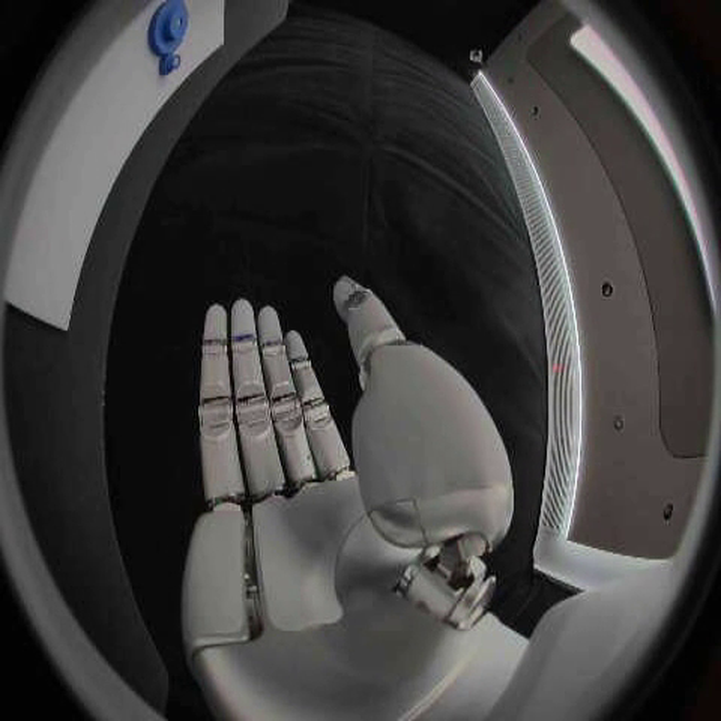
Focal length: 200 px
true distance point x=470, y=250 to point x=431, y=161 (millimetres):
356
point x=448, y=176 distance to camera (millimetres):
682
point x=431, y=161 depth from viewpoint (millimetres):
666
